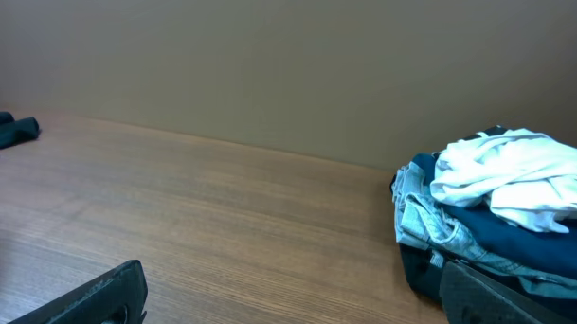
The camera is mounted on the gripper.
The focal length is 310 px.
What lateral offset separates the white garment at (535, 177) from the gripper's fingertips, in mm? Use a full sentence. Laterally, the white garment at (535, 177) lies away from the gripper tips by 255 millimetres right.
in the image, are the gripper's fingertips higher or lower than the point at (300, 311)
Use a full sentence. In the image, the gripper's fingertips appear higher than the point at (300, 311).
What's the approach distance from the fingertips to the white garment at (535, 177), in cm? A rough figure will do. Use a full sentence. Moving straight along its axis, the tool tip reaches the level of the white garment at (535, 177) after 23 centimetres.
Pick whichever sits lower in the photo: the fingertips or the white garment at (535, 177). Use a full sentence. In the photo, the fingertips appear lower than the white garment at (535, 177).
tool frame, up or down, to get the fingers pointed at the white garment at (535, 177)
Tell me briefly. You'd move down.
